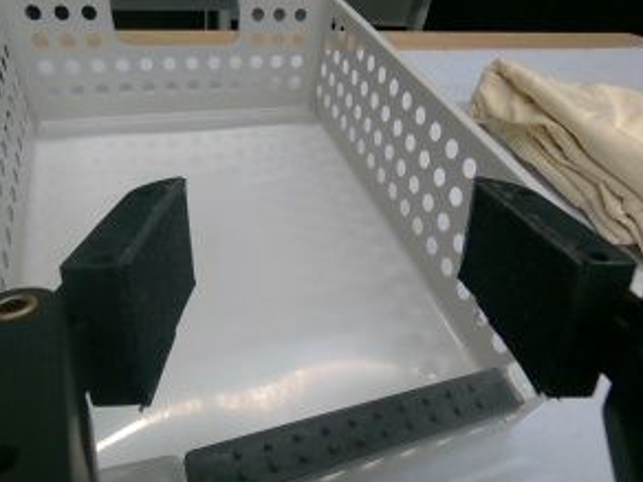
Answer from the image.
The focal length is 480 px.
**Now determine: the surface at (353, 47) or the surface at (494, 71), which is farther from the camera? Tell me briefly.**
I think the surface at (494, 71).

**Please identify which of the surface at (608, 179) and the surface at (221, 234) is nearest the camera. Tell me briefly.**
The surface at (221, 234) is in front.

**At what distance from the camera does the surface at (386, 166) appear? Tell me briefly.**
Depth: 27.6 cm.

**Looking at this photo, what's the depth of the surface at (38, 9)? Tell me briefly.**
I'd say 26.9 cm.

